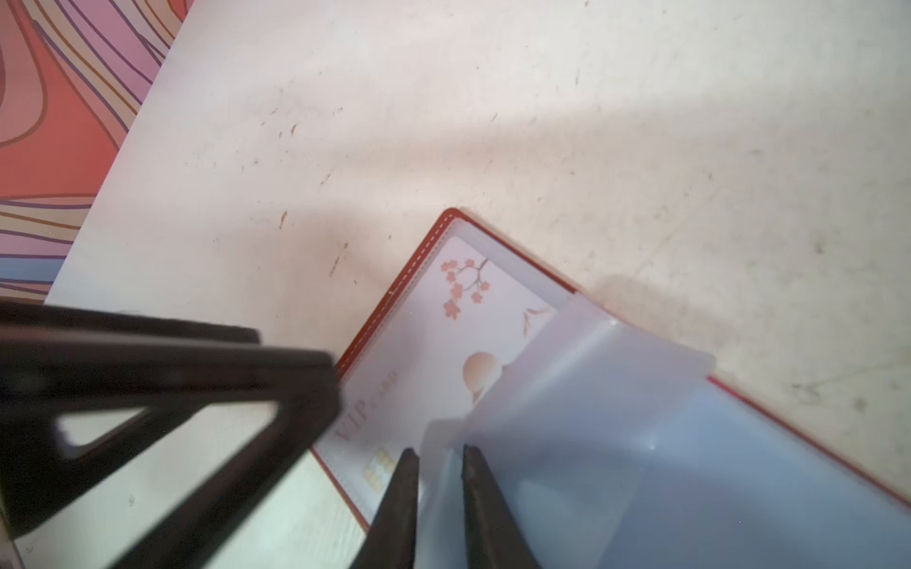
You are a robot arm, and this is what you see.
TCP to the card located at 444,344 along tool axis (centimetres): 3
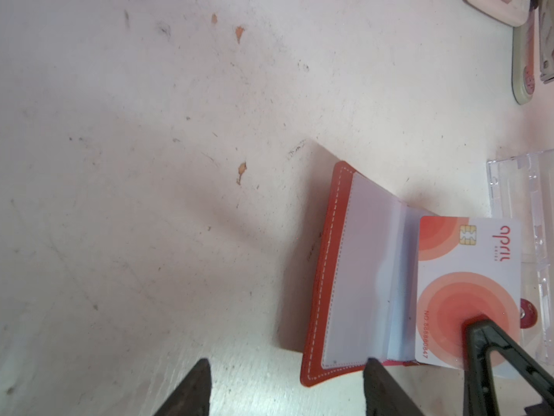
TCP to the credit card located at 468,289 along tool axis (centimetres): 6
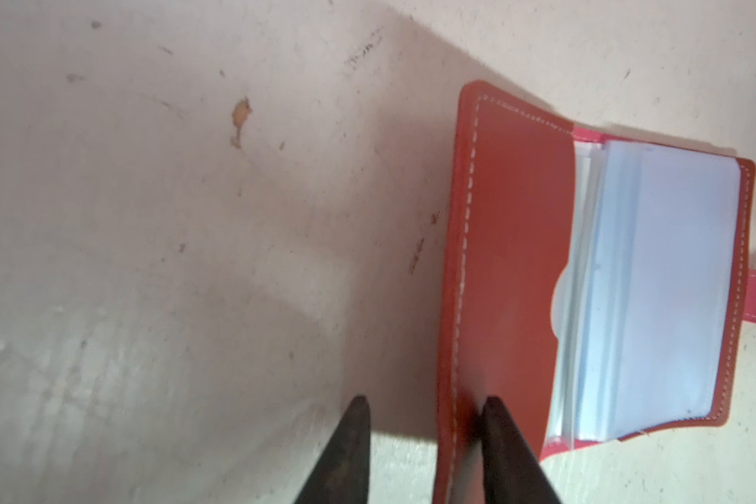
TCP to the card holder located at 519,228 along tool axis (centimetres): 3
